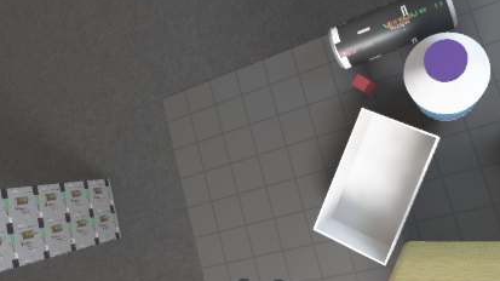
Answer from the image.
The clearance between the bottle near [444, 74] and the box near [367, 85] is 0.041 m.
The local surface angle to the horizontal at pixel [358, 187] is 0°.
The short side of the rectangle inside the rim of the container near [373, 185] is 0.078 m.
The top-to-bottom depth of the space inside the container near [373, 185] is 0.072 m.
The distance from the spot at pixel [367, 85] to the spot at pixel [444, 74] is 0.160 m.
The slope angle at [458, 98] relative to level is 62°.
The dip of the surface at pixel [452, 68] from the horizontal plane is 1°.
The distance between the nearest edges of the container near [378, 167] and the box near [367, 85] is 0.019 m.
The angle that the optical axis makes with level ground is 65°.
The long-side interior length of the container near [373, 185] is 0.138 m.
